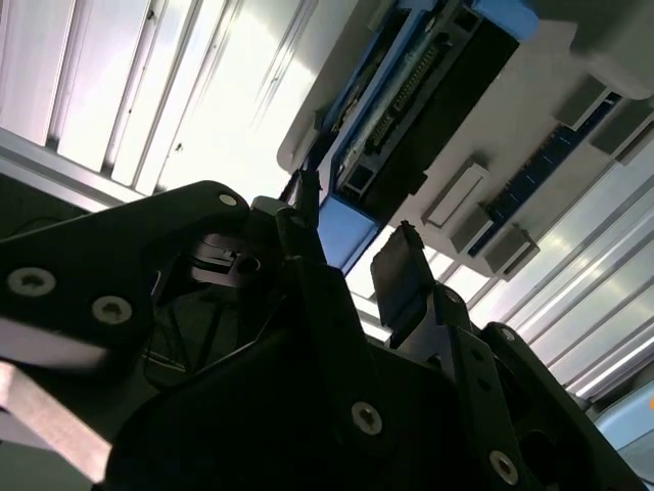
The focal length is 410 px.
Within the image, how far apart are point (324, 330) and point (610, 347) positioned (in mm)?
424

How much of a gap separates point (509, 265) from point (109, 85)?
30.8 centimetres

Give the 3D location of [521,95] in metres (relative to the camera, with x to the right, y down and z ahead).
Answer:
(0.127, -0.096, 0.260)

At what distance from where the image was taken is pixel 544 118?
0.878ft

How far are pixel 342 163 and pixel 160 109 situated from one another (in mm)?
187

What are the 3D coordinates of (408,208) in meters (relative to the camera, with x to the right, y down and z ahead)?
(0.062, -0.026, 0.304)

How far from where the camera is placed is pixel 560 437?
8.9 centimetres

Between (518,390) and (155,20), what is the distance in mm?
274

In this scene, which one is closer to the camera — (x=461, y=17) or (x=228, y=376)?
(x=228, y=376)

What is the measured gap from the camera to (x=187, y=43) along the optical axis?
0.254 m

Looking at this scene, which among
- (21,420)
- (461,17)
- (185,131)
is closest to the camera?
(21,420)

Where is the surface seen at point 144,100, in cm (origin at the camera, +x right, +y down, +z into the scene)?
(-12.2, -9.6, 27.2)

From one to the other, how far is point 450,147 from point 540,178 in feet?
0.202

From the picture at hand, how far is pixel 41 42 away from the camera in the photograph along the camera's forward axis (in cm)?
25.2

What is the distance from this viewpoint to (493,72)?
0.117 metres

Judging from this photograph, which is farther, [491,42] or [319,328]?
[491,42]

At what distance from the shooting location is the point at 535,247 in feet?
0.971

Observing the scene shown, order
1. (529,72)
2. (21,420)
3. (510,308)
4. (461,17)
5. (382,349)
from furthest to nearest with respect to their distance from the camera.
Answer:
(510,308)
(529,72)
(461,17)
(382,349)
(21,420)

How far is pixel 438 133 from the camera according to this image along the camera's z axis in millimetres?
127

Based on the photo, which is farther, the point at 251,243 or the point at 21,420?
the point at 251,243

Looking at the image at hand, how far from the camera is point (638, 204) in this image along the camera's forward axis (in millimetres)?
309

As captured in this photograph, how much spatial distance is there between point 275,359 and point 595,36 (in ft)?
0.449

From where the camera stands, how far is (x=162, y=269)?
3.44 inches
